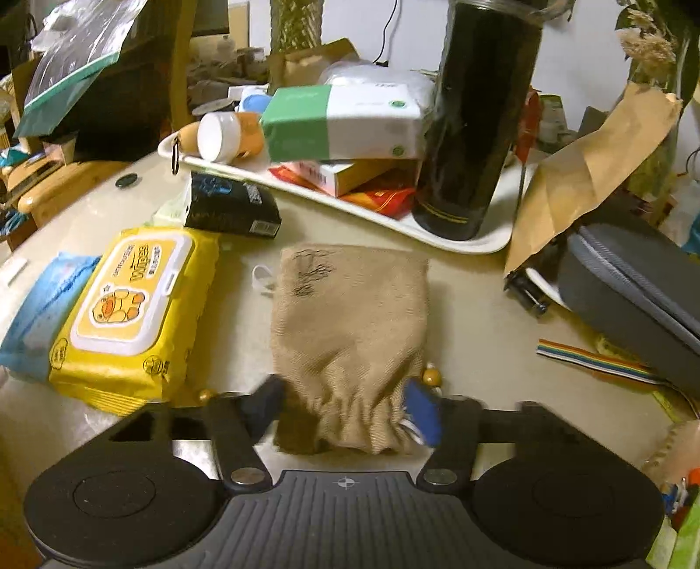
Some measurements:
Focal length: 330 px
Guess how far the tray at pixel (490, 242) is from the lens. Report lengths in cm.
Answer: Estimated at 24.8 cm.
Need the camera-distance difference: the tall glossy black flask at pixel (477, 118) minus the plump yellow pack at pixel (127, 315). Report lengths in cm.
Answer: 3.9 cm more distance.
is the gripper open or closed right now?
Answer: Open
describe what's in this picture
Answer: A gripper is over a cluttered table with a tan cloth pouch in the middle, a yellow wipes pack to the left, a white tray holding boxes and a tall black bottle behind, and a dark grey zipped case to the right.
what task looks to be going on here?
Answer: Handling a small cloth pouch
